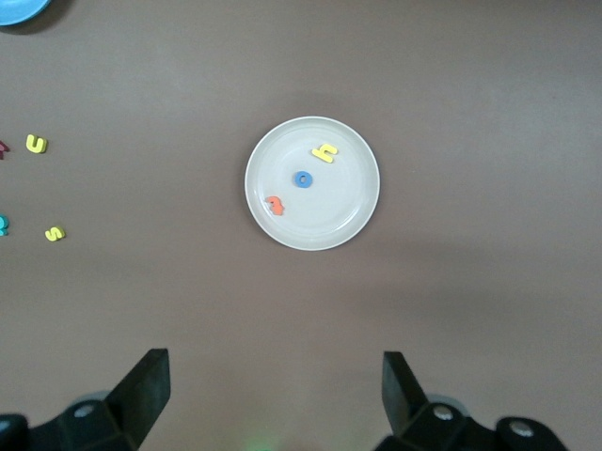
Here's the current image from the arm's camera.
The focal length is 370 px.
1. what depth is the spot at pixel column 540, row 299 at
Roughly 59.3 centimetres
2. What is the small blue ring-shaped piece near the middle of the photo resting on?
a white plate
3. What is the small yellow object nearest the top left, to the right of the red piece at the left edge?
a letter U
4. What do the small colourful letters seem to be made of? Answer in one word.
plastic
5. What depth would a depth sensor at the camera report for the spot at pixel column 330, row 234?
Roughly 56.6 centimetres
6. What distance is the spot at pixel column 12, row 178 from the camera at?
Roughly 56.1 centimetres
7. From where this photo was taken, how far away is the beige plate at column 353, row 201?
Roughly 55.6 centimetres
